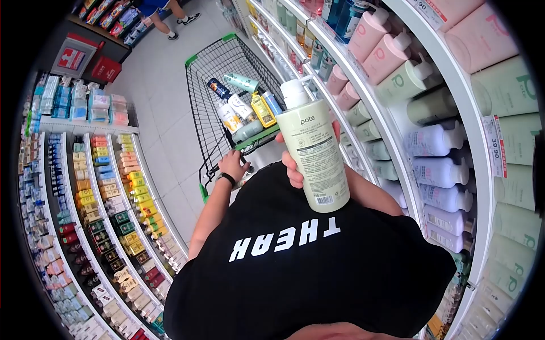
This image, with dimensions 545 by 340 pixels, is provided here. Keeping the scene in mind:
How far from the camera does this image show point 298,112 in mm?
229

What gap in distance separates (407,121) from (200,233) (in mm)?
700

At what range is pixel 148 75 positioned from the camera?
4.993ft

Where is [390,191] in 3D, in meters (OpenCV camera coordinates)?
(0.478, 0.077, 0.645)

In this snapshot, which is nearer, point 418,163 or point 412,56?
point 412,56

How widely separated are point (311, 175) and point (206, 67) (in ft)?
3.64

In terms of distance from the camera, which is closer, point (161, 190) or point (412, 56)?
point (412, 56)

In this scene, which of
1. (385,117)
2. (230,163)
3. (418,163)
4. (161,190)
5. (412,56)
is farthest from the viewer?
(161,190)

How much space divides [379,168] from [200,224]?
700 mm

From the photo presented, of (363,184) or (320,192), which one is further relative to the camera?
(363,184)

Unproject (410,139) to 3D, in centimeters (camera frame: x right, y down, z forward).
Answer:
(36.4, -9.7, 38.3)

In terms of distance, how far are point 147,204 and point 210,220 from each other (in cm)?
154.3

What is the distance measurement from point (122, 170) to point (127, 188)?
210mm

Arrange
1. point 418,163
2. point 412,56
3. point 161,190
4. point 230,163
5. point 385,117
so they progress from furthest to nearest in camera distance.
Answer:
point 161,190 > point 230,163 > point 385,117 > point 418,163 > point 412,56

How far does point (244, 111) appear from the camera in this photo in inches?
40.40

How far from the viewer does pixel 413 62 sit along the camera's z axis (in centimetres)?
24.5

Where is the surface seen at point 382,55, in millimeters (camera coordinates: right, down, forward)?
(237, -277, 282)

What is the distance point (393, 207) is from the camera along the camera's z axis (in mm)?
359

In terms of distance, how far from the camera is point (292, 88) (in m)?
0.23

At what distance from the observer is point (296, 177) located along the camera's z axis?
274 mm

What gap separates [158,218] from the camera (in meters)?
1.49

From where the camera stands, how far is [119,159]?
4.191 ft

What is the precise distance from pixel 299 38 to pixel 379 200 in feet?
2.63
